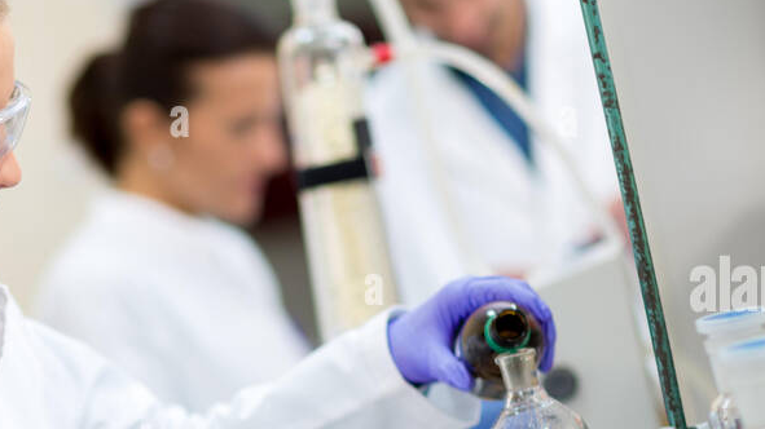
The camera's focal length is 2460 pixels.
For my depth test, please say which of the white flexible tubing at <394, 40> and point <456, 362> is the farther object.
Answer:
white flexible tubing at <394, 40>
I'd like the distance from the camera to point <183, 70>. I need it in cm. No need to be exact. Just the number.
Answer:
315
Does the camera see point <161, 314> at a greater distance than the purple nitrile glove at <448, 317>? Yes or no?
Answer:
yes
